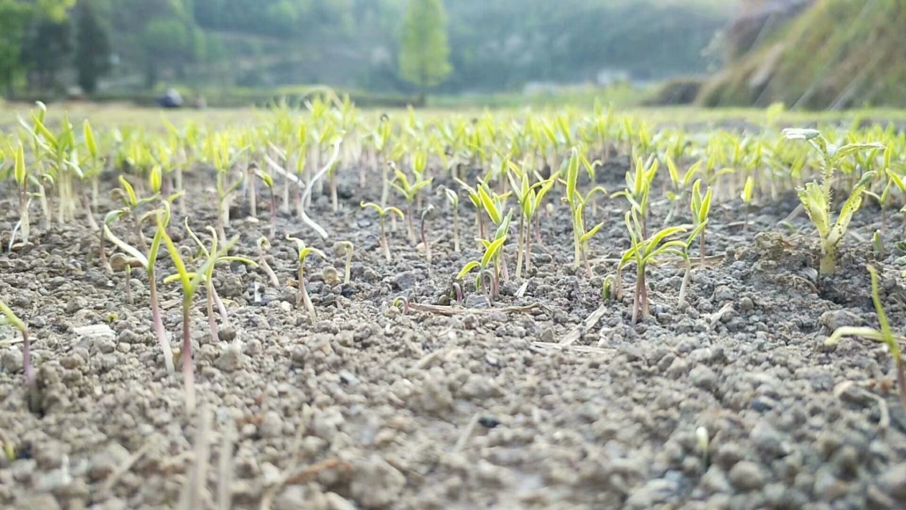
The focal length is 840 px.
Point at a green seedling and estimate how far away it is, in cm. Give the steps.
Position in the image: (188, 298)
Endpoints: (168, 217), (189, 412)
Apparent span = sqrt((189 - 168)^2 + (412 - 217)^2) = 196 px
Physical span: about 5.0 cm
Depth = focal length * physical span / apparent span = 840 * 5.0 / 196 = 21.4 cm
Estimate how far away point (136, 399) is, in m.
0.22
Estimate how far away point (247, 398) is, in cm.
22.3
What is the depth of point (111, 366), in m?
0.24
